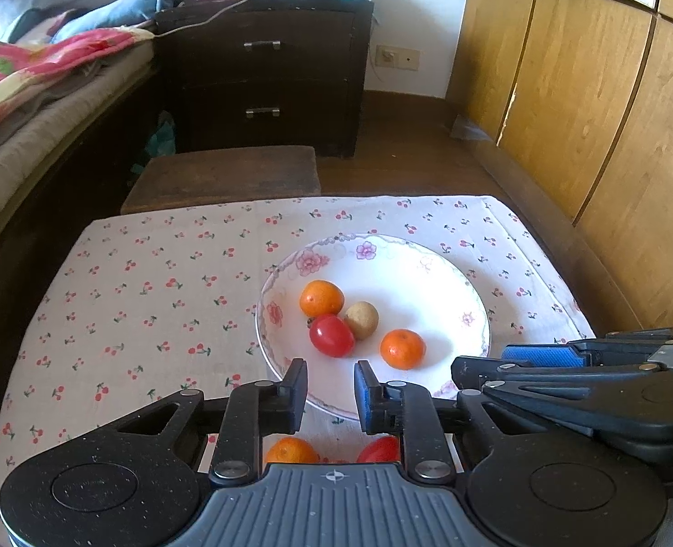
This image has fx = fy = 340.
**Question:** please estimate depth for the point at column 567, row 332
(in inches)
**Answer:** 11.5 in

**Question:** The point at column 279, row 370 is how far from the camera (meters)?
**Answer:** 0.222 m

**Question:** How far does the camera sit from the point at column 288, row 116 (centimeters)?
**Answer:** 90.3 cm

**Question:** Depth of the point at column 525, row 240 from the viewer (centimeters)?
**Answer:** 39.5 cm

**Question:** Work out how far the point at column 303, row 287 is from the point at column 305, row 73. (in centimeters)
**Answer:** 76.2 cm

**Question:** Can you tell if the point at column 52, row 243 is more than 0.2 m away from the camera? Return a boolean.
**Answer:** True

